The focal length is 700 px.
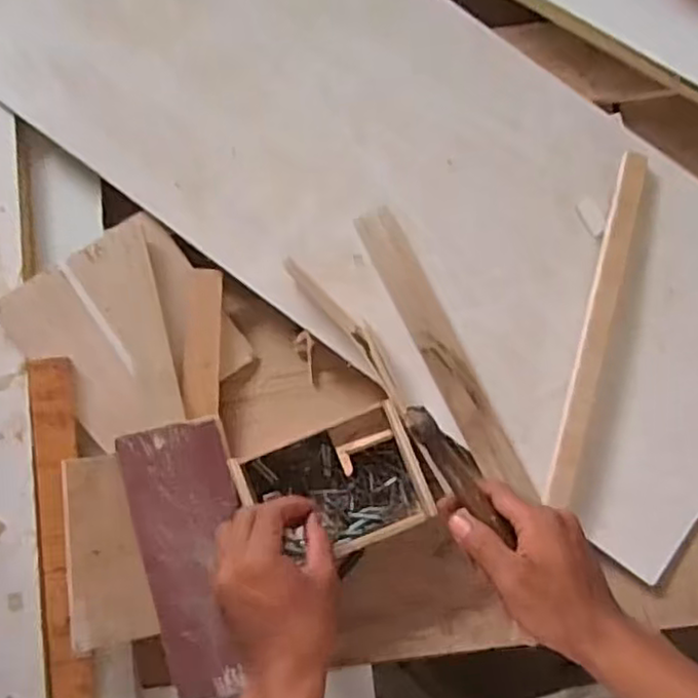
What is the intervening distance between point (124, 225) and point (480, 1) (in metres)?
0.38

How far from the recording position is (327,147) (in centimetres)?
63.9

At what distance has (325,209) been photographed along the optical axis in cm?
63.1

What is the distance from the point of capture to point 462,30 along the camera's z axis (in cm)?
63.9

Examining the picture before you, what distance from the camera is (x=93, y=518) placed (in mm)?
571

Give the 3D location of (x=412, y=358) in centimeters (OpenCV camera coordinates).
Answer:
(5.7, 1.1, 60.0)

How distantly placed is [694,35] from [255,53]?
1.273 ft

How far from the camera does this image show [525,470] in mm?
581

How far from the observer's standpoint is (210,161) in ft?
2.07

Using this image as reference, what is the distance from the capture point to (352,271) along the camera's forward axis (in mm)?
606

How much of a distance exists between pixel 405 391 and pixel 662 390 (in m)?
0.22

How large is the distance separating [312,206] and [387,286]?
10.0 cm

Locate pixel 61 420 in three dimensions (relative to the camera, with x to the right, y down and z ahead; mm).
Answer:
(-237, 62, 589)

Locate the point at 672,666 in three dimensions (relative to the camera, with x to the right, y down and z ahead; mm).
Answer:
(199, 196, 407)

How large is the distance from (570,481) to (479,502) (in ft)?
0.43

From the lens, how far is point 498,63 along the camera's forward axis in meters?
0.64

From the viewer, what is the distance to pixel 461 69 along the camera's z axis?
0.64 metres
